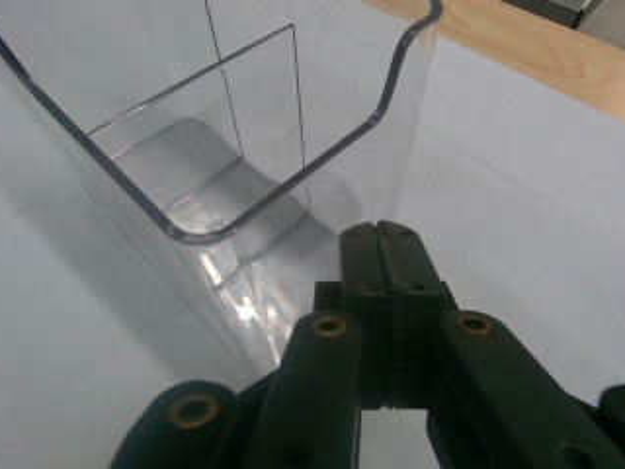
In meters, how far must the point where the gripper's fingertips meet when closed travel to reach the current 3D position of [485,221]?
0.081

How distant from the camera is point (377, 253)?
9.3 cm

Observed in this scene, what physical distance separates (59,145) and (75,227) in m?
0.047

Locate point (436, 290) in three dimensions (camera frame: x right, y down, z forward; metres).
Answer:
(0.023, 0.010, 0.077)

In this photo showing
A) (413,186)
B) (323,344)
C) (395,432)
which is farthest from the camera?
(413,186)

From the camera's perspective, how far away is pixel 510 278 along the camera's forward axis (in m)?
0.155

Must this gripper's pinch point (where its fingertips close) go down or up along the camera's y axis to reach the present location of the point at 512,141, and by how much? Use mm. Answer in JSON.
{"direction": "up", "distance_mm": 50}

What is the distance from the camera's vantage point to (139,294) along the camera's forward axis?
0.157 m

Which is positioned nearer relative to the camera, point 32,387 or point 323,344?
point 323,344

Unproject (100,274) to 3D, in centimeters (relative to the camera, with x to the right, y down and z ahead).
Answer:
(-7.9, 1.5, 16.3)

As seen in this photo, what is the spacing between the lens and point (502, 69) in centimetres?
22.6

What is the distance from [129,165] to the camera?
194mm

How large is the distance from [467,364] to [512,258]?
11.3cm

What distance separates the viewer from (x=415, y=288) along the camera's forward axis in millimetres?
79

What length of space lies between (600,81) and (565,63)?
2.4 cm

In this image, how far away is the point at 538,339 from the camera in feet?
0.463

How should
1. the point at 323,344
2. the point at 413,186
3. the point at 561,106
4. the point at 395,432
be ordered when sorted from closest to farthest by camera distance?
the point at 323,344 < the point at 395,432 < the point at 413,186 < the point at 561,106

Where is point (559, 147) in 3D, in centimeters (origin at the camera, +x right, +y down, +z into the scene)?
(11.6, -4.1, 19.1)

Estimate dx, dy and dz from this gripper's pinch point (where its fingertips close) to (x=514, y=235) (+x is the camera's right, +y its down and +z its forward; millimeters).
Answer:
(66, -6, 54)

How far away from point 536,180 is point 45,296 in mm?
201

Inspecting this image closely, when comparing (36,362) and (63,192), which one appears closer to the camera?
(36,362)

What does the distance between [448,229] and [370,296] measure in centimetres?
10.3

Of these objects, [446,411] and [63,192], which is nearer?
[446,411]

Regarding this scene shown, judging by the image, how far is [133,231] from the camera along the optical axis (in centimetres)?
15.7

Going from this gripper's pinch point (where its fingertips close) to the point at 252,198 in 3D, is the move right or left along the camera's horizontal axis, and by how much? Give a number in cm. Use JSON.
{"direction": "left", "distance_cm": 4.0}

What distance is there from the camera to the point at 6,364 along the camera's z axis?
0.145 m

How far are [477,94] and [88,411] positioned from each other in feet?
0.706
